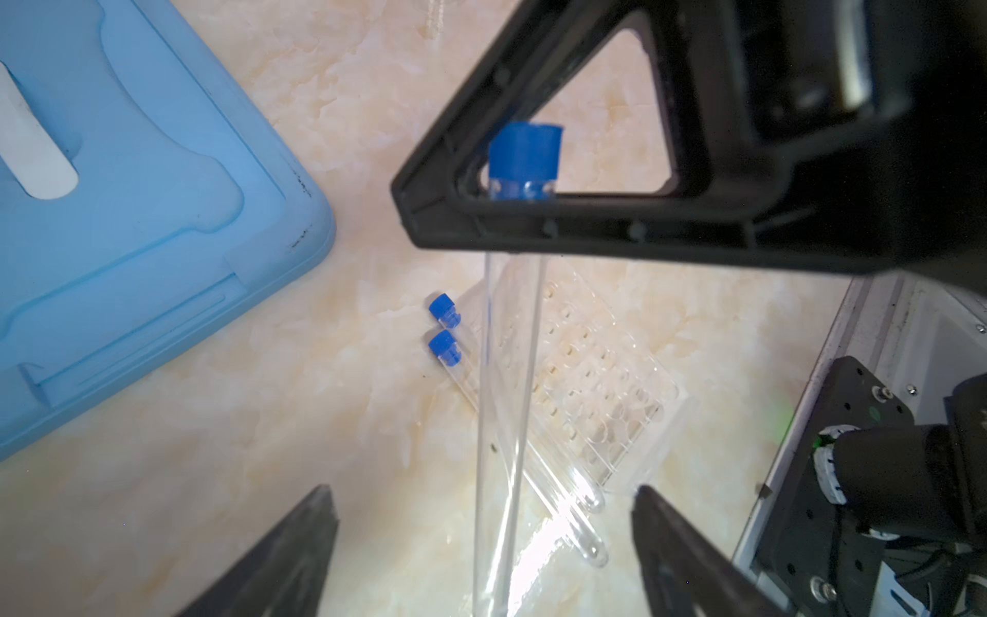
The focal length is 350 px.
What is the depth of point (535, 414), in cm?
23.0
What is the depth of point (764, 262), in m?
0.05
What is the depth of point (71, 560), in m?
0.16
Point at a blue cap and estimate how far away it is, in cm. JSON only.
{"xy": [526, 146], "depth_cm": 6.9}
